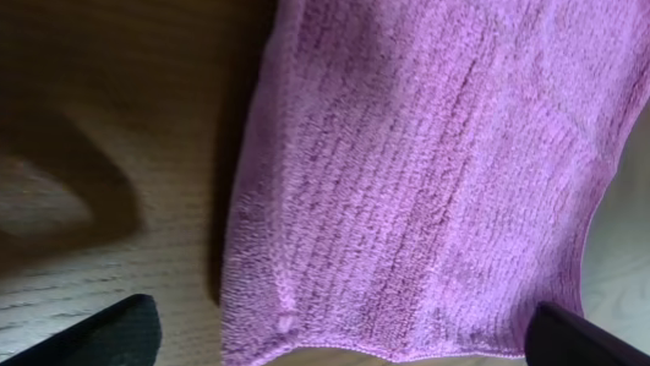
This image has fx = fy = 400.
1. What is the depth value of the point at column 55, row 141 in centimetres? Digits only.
9.8
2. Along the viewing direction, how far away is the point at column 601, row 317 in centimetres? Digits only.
39.3
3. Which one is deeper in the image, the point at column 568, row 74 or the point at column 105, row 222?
point at column 568, row 74
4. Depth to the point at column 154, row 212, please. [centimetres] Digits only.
11.6
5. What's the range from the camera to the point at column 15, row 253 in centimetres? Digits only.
9.9
